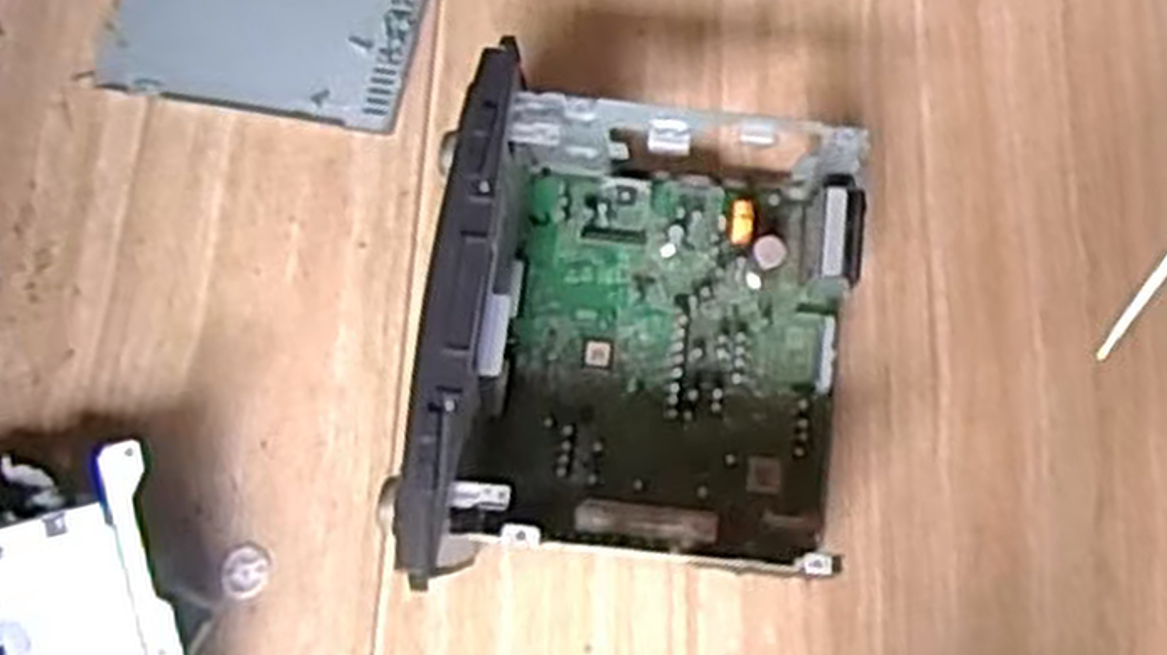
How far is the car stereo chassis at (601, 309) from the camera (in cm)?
54.8
